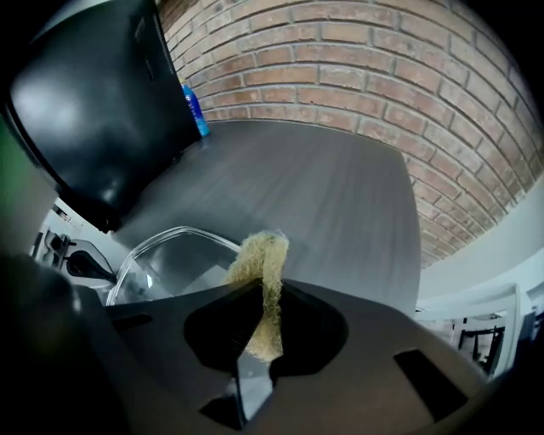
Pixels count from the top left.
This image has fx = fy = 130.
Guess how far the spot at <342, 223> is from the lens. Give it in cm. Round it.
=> roughly 15 centimetres
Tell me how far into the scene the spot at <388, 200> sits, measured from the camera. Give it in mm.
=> roughly 166 millimetres
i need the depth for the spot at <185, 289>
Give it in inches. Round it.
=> roughly 5 inches
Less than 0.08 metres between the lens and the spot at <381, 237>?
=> no
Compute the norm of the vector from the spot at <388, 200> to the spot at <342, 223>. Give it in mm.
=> roughly 103 millimetres
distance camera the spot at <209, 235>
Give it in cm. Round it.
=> roughly 16 centimetres
